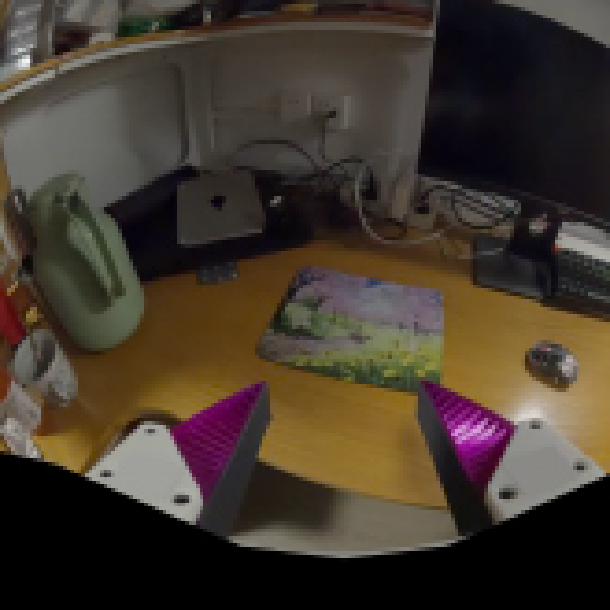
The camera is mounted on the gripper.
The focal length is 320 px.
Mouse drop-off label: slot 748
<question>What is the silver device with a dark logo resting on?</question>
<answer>A black mat or cloth.</answer>
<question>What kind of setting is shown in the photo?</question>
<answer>It is an indoor workspace with a wooden desk against a pale wall.</answer>
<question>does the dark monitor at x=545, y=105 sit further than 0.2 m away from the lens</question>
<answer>yes</answer>
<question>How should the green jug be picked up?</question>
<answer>By its handle, keeping it upright.</answer>
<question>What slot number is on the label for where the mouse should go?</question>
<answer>The mouse should go to slot 748.</answer>
